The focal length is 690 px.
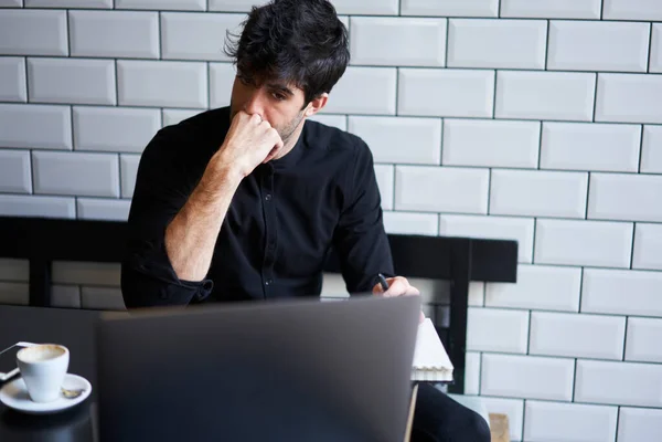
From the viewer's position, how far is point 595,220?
1824mm

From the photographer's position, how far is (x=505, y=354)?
1.91 m

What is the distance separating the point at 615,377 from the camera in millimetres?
1883

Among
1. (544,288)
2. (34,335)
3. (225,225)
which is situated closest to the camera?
(34,335)

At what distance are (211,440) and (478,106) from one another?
135 centimetres

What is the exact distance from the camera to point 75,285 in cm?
204

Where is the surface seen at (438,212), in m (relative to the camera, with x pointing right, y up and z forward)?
(0.29, 0.02, 1.86)

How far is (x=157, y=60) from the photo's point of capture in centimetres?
188

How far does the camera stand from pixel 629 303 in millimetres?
1843

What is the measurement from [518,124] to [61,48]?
1264 millimetres

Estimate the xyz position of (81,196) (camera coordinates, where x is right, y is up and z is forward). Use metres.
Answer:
(-0.72, 0.07, 1.97)

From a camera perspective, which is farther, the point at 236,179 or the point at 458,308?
the point at 458,308

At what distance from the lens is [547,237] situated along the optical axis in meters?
1.83

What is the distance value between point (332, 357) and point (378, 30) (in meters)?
1.30

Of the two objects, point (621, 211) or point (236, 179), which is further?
point (621, 211)

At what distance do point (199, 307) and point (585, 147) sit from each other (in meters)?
1.44

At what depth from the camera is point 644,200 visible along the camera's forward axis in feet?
5.90

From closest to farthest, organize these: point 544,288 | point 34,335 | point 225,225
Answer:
point 34,335 → point 225,225 → point 544,288

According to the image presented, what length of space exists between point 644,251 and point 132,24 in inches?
59.1

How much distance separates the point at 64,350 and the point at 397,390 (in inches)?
21.9

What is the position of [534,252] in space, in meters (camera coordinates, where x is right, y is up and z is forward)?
(0.55, -0.08, 1.85)

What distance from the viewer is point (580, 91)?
176cm
